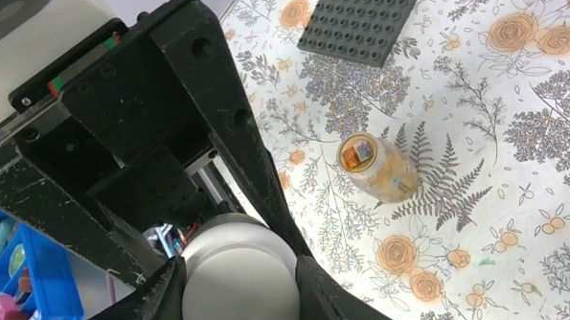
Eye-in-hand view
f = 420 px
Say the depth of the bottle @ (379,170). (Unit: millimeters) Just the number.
358
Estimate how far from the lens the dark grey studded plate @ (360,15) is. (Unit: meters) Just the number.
0.49
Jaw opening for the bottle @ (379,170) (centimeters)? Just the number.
5
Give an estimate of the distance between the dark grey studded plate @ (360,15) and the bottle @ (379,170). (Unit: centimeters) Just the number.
24
